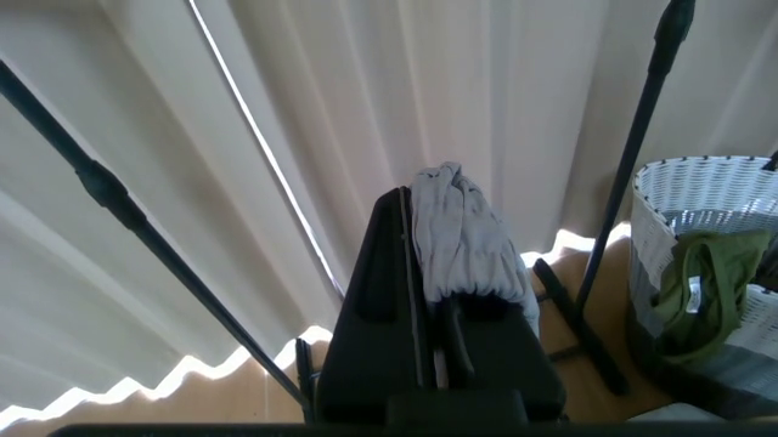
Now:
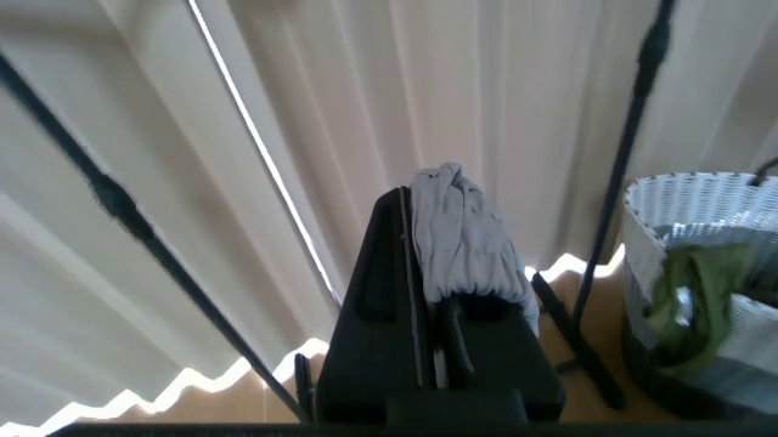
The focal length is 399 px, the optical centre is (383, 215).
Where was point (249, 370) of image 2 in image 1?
[250, 358]
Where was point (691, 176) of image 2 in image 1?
[703, 160]
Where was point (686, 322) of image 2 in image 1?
[695, 311]
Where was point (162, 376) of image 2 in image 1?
[163, 364]
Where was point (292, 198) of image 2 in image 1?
[291, 185]
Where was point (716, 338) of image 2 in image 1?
[727, 327]
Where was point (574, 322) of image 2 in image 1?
[577, 308]
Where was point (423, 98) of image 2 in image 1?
[427, 80]
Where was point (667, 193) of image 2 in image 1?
[678, 178]
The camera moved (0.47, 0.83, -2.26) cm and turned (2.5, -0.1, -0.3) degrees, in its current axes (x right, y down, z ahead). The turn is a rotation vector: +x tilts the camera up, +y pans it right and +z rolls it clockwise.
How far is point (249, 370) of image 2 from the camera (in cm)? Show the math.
Match in image 1: (250, 358)
Lens distortion: small
Corrected for the turn = (250, 358) rotated by (-2.5, 0.1, 0.3) degrees = (248, 377)
Parallax in y = 377 − 370 = 7 px, too small to triangulate
Depth by eye ≈ 118.2 cm
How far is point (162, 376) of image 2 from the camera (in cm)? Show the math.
Match in image 1: (163, 364)
Lens distortion: small
Corrected for the turn = (163, 364) rotated by (-2.5, 0.1, 0.3) degrees = (159, 383)
Parallax in y = 383 − 376 = 7 px, too small to triangulate
Depth by eye ≈ 115.2 cm
